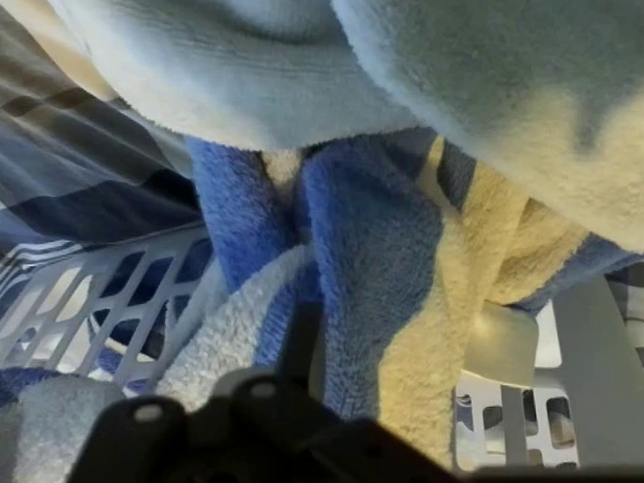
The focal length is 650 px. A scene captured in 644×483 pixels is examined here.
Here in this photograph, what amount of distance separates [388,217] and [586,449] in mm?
170

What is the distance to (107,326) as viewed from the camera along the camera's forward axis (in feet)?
1.488

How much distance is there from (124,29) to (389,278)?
0.108 meters

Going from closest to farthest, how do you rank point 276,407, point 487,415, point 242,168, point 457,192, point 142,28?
point 276,407 → point 142,28 → point 242,168 → point 457,192 → point 487,415

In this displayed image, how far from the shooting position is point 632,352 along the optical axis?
0.351 meters

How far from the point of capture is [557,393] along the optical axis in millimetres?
320

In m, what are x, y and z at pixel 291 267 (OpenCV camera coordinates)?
(-0.009, 0.008, 0.205)

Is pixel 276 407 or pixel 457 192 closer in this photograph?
pixel 276 407

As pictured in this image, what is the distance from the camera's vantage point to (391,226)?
8.06 inches

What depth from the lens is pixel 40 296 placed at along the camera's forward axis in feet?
1.751

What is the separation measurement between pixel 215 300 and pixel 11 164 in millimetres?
274

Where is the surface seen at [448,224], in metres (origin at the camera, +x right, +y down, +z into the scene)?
(0.044, -0.006, 0.219)

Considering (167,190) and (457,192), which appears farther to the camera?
(167,190)

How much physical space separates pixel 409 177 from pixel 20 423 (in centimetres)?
17.9

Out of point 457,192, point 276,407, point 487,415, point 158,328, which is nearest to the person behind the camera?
point 276,407

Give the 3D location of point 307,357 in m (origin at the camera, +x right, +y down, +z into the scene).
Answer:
(-0.003, 0.023, 0.129)

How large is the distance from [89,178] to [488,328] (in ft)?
0.965

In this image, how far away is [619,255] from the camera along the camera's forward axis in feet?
0.910

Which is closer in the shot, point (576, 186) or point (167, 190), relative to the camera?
point (576, 186)

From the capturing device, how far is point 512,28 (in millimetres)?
177

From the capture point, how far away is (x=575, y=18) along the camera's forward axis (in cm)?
18.1

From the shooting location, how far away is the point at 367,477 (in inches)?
3.39

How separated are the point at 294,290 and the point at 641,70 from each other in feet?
0.415
